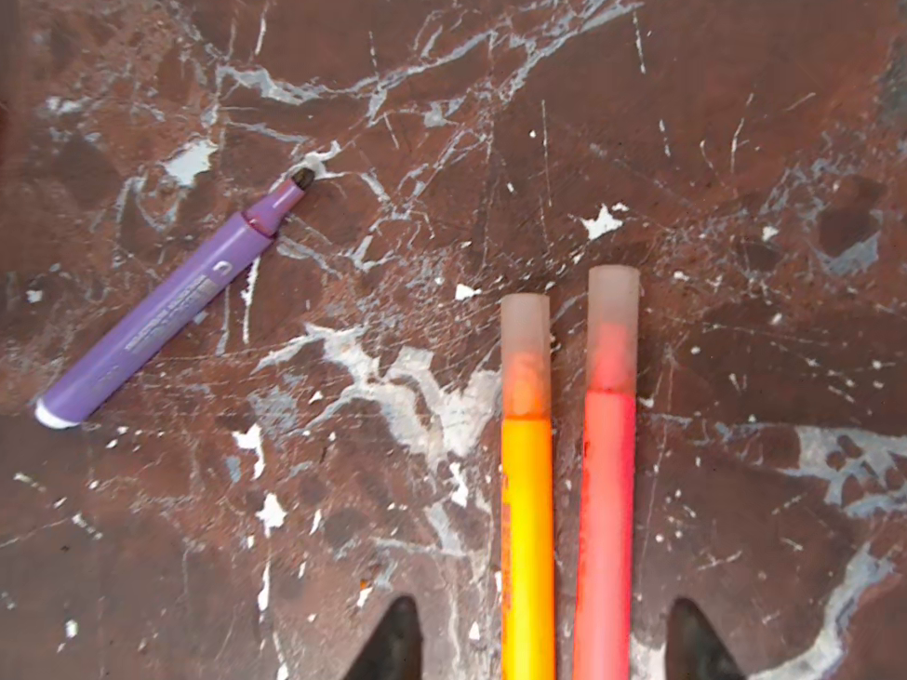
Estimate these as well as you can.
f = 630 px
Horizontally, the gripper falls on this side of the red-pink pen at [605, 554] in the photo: left
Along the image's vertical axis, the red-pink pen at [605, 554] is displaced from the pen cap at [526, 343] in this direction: down.
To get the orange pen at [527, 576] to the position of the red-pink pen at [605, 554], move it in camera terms 2.2 centimetres right, 0.7 centimetres up and 0.3 centimetres back.
